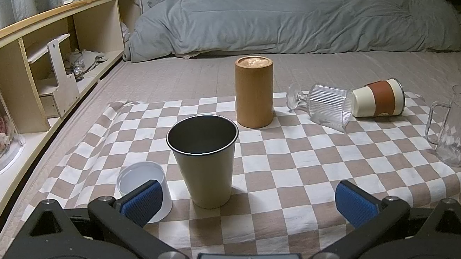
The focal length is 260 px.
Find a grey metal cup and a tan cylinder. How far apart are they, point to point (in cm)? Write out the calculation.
Grey metal cup: at (201, 143), depth ≈ 32.8 cm
Tan cylinder: at (254, 70), depth ≈ 43.1 cm
Offset in the image plane ≈ 13.2 cm
Depth offset = 43.1 − 32.8 = 10.3 cm
Straight-line distance = √(offset in the image plane² + depth offset²) = √(13.2² + 10.3²) = 16.7 cm
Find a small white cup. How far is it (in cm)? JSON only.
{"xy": [139, 173], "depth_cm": 32.0}
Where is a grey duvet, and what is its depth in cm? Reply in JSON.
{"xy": [254, 11], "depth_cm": 106.9}
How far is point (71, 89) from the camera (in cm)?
63.1
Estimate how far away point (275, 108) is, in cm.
53.8
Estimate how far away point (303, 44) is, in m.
1.09
